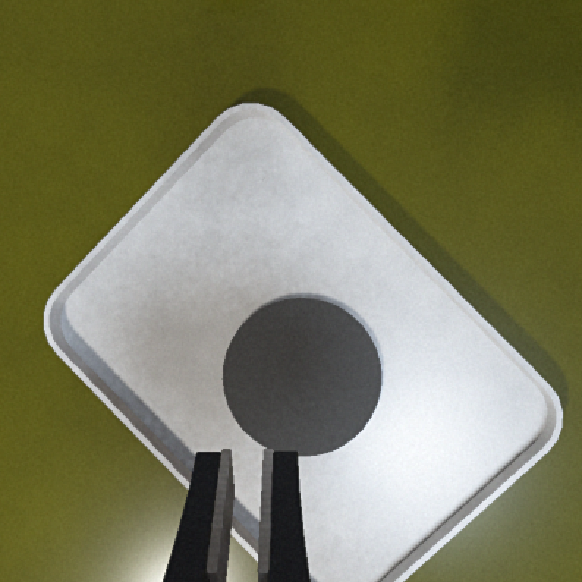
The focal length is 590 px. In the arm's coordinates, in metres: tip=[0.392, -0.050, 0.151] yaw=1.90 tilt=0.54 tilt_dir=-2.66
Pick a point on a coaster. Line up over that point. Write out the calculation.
Coaster: pixel (302, 377)
Going straight down, the gripper lands at: (303, 381)
Gap right in the image ≈ -0.001 m
Gap up in the image ≈ 0.003 m
Image right, in the arm's axes = (cos(yaw), sin(yaw)) = (cos(1.90), sin(1.90)) = (-0.323, 0.946)
Image up, in the arm's axes = (-sin(yaw), cos(yaw)) = (-0.946, -0.323)
Move = gap right × image right + gap up × image up = -0.001 × (-0.323, 0.946) + 0.003 × (-0.946, -0.323) = (-0.003, -0.002) m
Goal = tip + move = (0.392, -0.050) + (-0.003, -0.002) = (0.389, -0.052) m
Distance to move = √((-0.003)² + (-0.002)²) = 0.004 m
Lined up before the move (within 0.02 m)? 0.004 < 0.02, so yes
